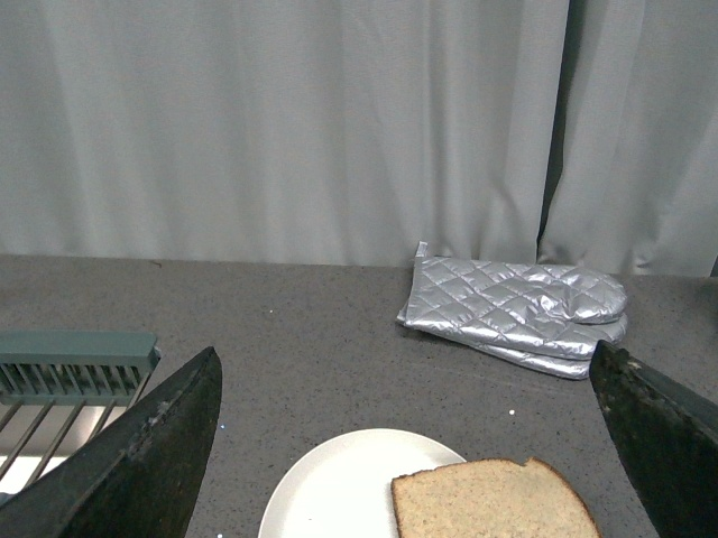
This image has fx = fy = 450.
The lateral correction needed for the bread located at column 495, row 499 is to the right.
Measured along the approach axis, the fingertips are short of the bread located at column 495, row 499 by 12.1 centimeters.
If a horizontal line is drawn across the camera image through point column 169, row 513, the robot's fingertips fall above it.
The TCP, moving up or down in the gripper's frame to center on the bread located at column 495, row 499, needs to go 23.9 centimeters down.
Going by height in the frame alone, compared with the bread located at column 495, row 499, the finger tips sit higher.
